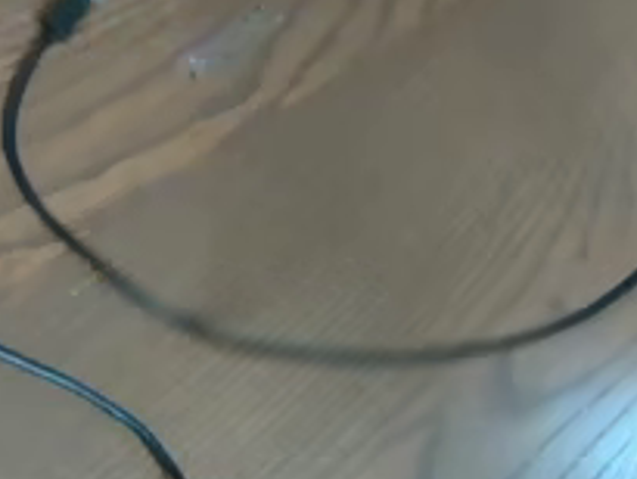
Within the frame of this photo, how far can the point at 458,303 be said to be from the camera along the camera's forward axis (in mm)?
572

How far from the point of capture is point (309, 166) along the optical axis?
535mm

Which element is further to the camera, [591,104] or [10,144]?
[591,104]

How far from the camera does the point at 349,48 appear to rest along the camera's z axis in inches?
22.91

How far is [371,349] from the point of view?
52.3cm

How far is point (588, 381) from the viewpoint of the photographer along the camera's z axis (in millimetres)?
619

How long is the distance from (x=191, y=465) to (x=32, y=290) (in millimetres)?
103

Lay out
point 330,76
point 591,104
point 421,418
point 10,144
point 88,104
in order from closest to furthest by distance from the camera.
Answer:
point 10,144 → point 88,104 → point 421,418 → point 330,76 → point 591,104

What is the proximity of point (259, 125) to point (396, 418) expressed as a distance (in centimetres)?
16.4

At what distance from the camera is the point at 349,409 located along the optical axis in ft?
1.65

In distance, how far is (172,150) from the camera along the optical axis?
0.48m

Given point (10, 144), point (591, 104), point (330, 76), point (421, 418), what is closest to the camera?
point (10, 144)

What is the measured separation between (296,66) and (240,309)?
5.79 inches

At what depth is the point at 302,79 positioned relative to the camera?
551mm

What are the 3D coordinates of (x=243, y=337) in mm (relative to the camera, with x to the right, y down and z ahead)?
(-36, 46, 477)

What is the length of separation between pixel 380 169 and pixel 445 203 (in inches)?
1.95

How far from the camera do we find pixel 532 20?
2.297 ft

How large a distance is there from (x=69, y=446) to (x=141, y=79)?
7.13 inches

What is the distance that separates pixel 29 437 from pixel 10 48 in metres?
0.17

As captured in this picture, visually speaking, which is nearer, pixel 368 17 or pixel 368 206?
pixel 368 206

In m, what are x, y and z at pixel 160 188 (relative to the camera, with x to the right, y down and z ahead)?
(-0.076, -0.024, 0.472)

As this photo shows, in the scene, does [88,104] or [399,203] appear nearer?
[88,104]

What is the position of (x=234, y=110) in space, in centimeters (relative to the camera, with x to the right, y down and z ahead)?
(-4.4, -6.6, 51.5)
